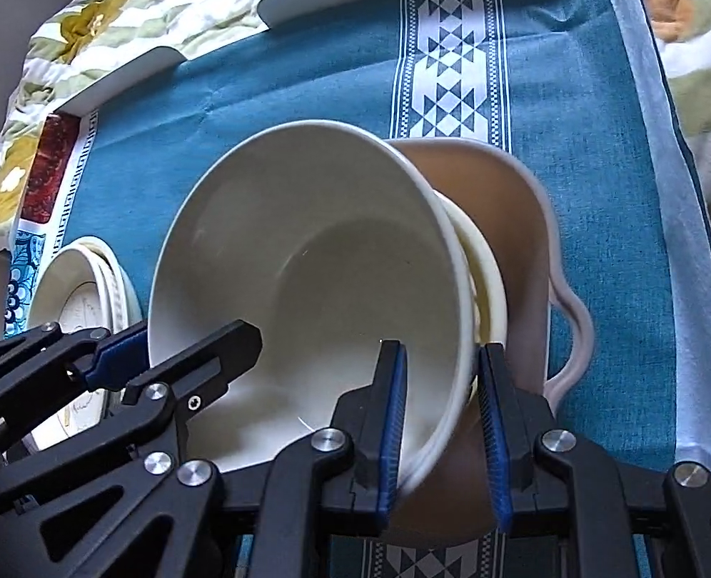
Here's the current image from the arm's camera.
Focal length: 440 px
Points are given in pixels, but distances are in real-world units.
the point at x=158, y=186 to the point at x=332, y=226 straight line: 25 cm
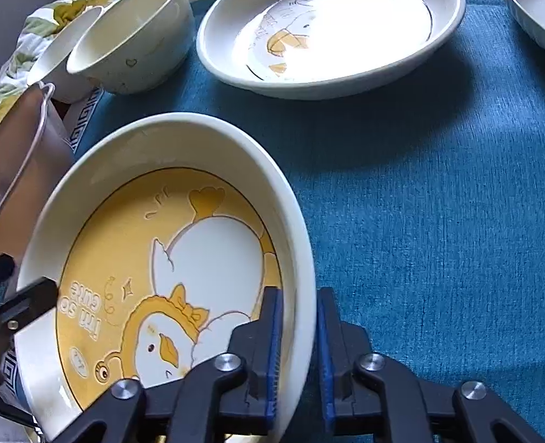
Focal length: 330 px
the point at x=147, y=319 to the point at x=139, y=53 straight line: 17 cm
